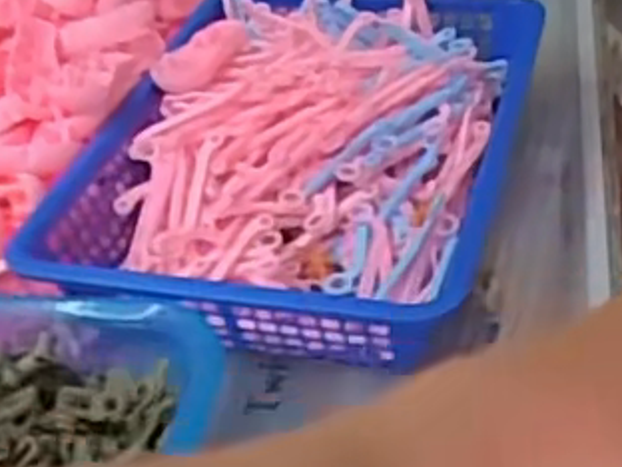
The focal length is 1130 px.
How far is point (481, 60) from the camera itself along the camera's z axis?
64.9 cm

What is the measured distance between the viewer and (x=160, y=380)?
1.534 ft

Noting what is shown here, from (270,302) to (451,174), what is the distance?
14.2cm

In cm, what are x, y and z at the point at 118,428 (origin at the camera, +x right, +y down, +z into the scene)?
(-7.8, 7.8, 45.8)

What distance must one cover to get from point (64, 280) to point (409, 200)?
17.6 centimetres

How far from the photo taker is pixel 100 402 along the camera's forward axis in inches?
17.93

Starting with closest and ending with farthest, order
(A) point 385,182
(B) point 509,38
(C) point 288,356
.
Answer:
1. (C) point 288,356
2. (A) point 385,182
3. (B) point 509,38

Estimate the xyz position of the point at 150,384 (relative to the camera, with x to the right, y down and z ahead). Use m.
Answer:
(-0.066, 0.062, 0.465)

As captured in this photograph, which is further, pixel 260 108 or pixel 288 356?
pixel 260 108

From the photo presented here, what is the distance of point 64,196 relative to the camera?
21.50 inches

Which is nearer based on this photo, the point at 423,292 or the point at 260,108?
the point at 423,292

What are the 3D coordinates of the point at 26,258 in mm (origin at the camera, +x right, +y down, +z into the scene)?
(-126, 11, 503)

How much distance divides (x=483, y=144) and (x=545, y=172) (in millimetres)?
66

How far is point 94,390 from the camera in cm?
45.7

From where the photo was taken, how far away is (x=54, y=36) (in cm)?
63.0

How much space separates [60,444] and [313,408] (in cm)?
12.2

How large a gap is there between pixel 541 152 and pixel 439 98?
3.15 inches

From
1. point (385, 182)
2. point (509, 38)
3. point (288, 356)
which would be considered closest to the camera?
point (288, 356)

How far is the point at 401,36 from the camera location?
25.56 inches

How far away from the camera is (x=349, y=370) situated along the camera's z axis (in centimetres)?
52.5

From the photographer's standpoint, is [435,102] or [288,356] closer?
[288,356]

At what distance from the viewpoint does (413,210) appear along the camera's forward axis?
0.564 meters

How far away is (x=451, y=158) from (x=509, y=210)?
1.84 inches
